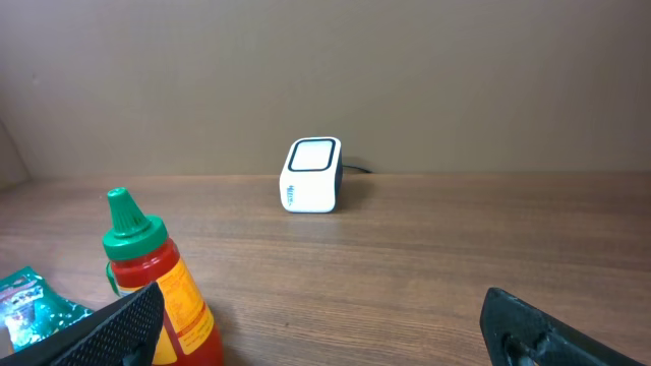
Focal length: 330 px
Tell me how far into the scene the surface at 206,230 sits, measured from the camera. Report lengths in cm. No need to be exact.
That's 52cm.
Which is at less depth: the surface at 471,21 or the surface at 295,324?
That's the surface at 295,324.
The surface at 560,302 is how far from the camera? Report lengths in cm. No need to be exact.
Around 31cm.
What's the distance to the surface at 195,144 from the camera position? Report lengths in cm. No need to be exact.
I'd say 71cm.
Range to the surface at 606,243? Report lengths in cm. No need to be exact.
38cm.
How far into the scene is the surface at 357,329, counting from the camera? Report lengths in cm. No need to be exact.
It's about 31cm away.
